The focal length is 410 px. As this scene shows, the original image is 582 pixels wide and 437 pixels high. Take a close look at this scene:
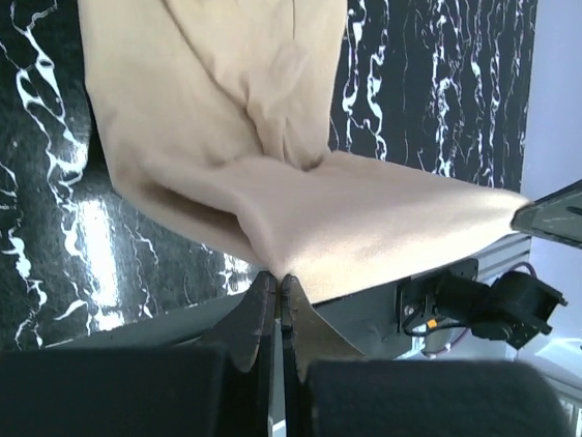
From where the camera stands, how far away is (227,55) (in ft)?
1.082

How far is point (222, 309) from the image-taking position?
38.1 cm

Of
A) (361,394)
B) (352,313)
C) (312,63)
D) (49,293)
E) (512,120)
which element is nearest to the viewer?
(361,394)

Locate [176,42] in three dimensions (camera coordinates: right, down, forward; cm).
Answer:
(-8.7, -13.4, 30.9)

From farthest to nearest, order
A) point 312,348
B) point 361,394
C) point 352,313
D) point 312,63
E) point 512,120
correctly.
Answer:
point 512,120
point 352,313
point 312,63
point 312,348
point 361,394

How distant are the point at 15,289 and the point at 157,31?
0.211m

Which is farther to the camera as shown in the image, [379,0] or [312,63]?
[379,0]

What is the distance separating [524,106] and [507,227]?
20.36 inches

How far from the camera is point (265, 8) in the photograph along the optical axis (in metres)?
0.347

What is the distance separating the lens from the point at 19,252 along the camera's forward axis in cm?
27.3

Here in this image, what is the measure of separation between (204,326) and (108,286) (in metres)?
0.099

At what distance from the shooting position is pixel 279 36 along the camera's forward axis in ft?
1.182

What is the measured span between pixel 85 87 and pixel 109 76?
0.061 feet

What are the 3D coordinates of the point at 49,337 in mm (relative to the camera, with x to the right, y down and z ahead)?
(-179, 88, 291)

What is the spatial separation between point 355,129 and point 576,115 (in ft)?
1.580

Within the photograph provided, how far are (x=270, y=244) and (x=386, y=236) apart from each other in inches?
2.50

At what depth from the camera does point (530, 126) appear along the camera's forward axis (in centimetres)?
72.3

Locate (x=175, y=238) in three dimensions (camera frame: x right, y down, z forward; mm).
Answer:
(-98, 17, 342)

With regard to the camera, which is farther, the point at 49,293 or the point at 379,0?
the point at 379,0

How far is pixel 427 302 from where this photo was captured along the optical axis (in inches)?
22.65

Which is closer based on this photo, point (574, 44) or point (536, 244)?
point (574, 44)

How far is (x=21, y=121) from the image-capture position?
0.263 metres

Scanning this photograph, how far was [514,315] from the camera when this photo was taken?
0.475m
